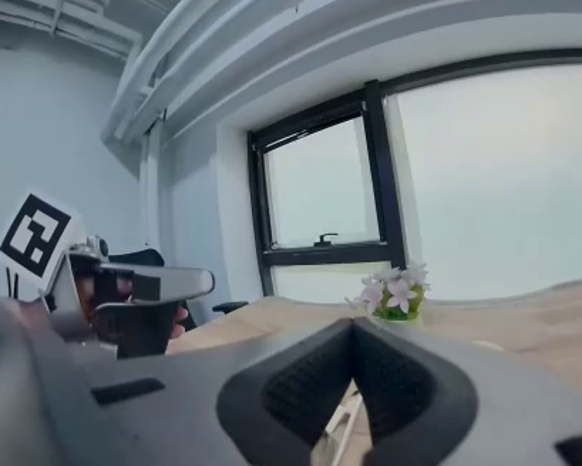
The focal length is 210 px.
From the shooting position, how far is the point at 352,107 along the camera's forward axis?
1030mm

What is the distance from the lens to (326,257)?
4.070 feet

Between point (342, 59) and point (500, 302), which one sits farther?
point (342, 59)

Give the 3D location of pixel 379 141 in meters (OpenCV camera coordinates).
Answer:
(0.418, -0.449, 0.927)

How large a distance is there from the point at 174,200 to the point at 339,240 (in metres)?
1.35

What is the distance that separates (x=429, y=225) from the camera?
90.6 centimetres

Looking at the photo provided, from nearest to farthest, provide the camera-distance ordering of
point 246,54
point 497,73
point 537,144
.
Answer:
point 537,144
point 497,73
point 246,54

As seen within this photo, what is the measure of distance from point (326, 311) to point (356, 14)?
1.31 meters

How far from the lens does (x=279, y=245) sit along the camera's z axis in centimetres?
149.4

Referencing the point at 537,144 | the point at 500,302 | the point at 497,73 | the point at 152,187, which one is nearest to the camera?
the point at 500,302

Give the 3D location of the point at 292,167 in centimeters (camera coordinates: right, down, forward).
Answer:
(-0.1, -42.6, 138.1)

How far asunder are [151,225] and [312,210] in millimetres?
1175

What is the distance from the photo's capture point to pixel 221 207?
4.281ft

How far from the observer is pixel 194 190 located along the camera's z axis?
149.0 centimetres

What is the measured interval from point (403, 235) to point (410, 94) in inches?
30.20

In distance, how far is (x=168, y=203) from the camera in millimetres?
1770

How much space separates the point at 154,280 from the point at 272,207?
4.431ft

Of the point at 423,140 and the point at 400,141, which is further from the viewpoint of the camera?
the point at 400,141

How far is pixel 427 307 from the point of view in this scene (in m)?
0.60

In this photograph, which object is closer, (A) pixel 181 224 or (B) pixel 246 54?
(B) pixel 246 54

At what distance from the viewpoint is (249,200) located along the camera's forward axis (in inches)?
58.18

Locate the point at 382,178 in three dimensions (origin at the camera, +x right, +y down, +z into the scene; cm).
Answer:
(42.8, -25.9, 93.6)

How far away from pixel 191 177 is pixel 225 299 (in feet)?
2.85
